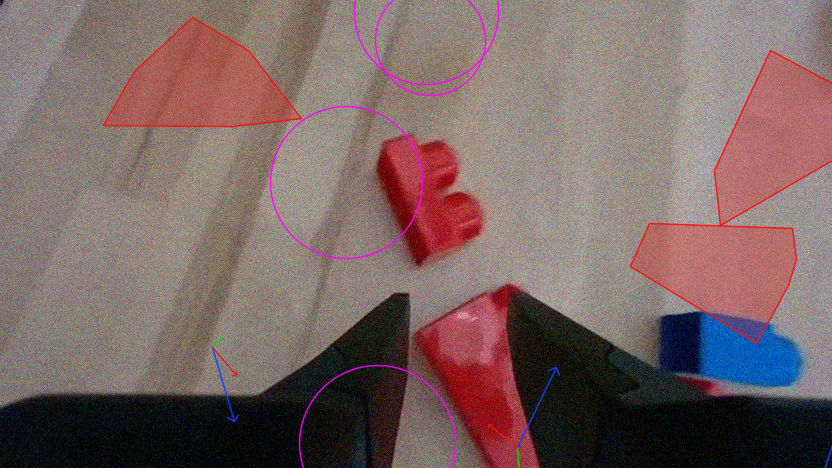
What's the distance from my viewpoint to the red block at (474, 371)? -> 0.190 meters
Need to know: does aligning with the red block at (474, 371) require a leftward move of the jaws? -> no
